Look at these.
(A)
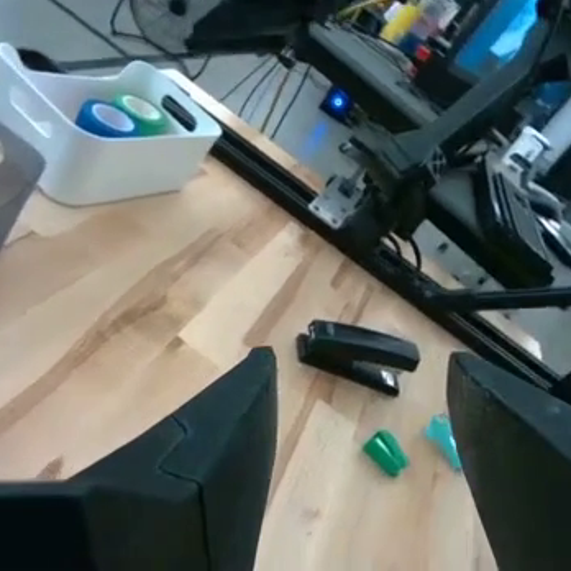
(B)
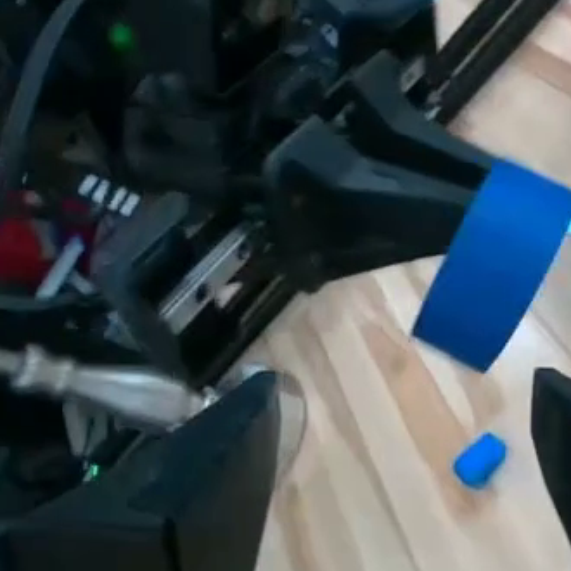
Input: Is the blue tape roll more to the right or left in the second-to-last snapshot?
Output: left
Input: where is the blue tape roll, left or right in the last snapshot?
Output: right
